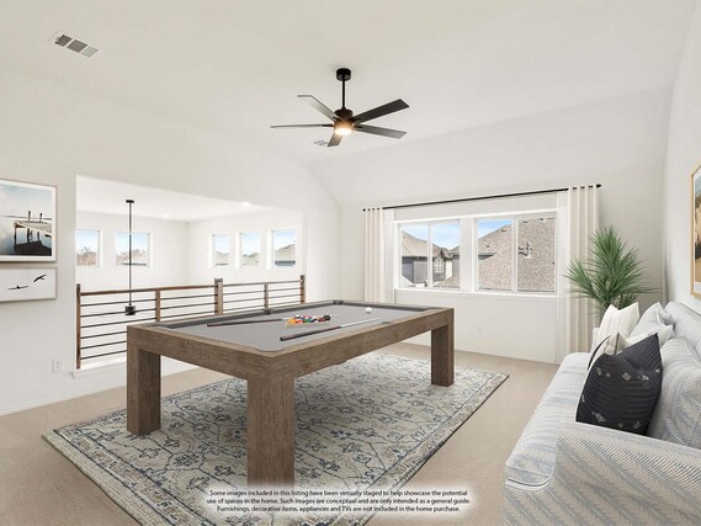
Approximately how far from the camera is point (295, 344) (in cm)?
225

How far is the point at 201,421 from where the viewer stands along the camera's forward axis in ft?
9.43

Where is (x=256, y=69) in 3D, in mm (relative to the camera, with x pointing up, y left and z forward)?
(1613, 783, 3205)

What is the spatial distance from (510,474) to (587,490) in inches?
10.7

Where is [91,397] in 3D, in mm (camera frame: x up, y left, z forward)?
(-1244, 2401, 3519)

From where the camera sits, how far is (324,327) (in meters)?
2.90

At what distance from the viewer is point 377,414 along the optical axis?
121 inches

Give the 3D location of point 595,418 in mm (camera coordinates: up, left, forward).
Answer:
(-594, -937, 1515)

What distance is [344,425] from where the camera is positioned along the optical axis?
2.86 metres

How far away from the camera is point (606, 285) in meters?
4.14

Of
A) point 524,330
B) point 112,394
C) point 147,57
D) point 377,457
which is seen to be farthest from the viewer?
point 524,330

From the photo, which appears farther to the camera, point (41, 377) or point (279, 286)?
point (279, 286)

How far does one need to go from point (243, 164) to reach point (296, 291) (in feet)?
9.50

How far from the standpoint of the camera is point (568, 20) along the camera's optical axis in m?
2.62

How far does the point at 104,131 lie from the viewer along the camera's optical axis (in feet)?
12.3

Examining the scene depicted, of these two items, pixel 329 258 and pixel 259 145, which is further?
pixel 329 258

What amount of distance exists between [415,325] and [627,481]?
2.06 m

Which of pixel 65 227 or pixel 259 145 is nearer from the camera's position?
pixel 65 227

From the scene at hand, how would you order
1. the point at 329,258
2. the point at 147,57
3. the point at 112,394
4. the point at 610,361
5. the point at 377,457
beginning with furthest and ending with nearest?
the point at 329,258, the point at 112,394, the point at 147,57, the point at 377,457, the point at 610,361

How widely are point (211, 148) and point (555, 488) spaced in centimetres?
471

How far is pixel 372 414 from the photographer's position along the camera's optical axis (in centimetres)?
308

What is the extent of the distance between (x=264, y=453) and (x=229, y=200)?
3.76m

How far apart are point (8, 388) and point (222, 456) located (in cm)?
221
